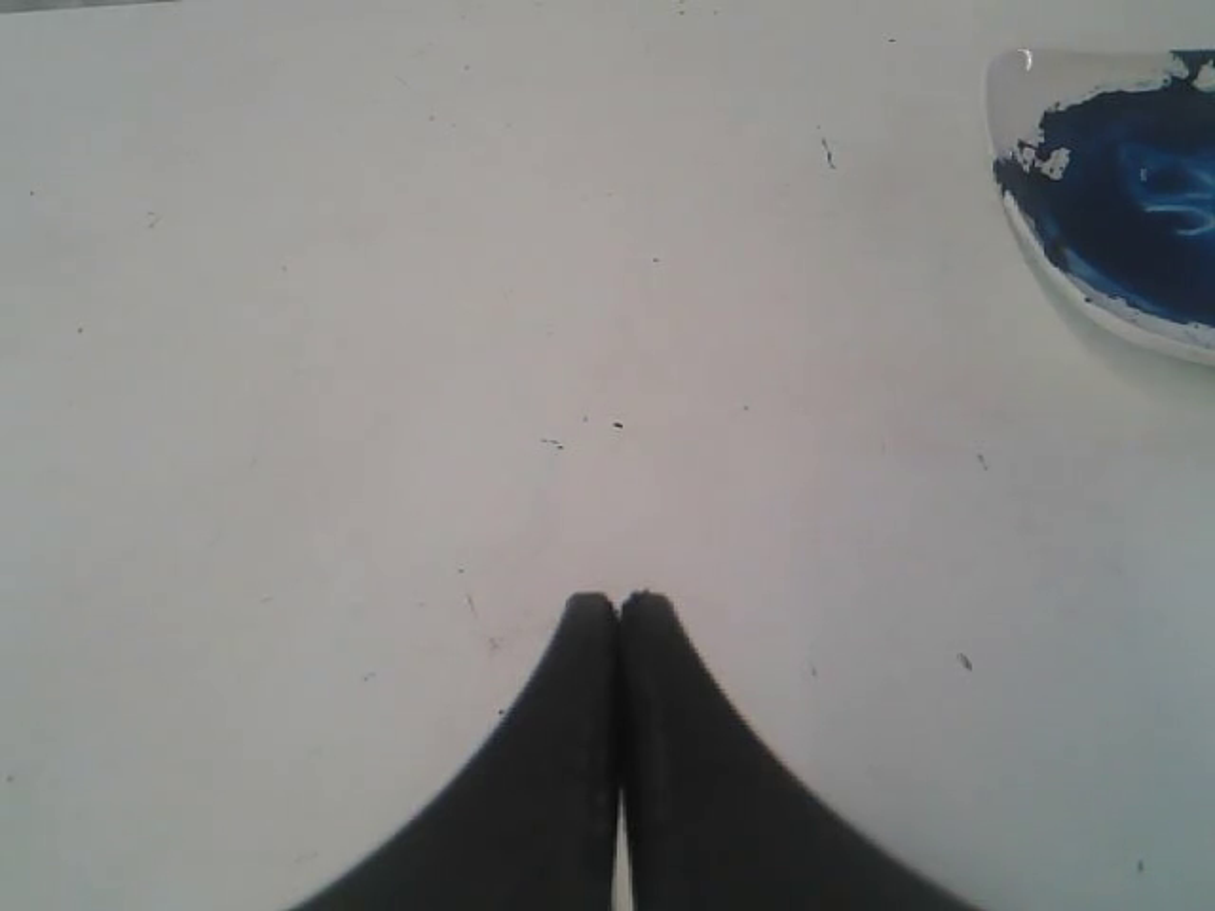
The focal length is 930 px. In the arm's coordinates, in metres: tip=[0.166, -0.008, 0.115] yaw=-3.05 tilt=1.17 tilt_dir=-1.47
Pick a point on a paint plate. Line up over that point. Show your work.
Paint plate: at (1094, 314)
Going straight down, the gripper lands: below the picture
Offset right in the picture ≈ 0.167 m
Offset up in the picture ≈ 0.196 m
Picture right, in the arm's axes = (cos(yaw), sin(yaw)) = (cos(-3.05), sin(-3.05)) = (-0.996, -0.091)
Picture up, in the arm's axes = (-sin(yaw), cos(yaw)) = (0.091, -0.996)
Move = offset right * picture right + offset up * picture up = 0.167 * (-0.996, -0.091) + 0.196 * (0.091, -0.996) = (-0.148, -0.210) m
New position = tip + move = (0.166, -0.008) + (-0.148, -0.210) = (0.018, -0.218) m
Length of the move = sqrt((-0.148)^2 + (-0.210)^2) = 0.257 m
Lined up before moving (within 0.02 m)? 0.257 >= 0.02, so no
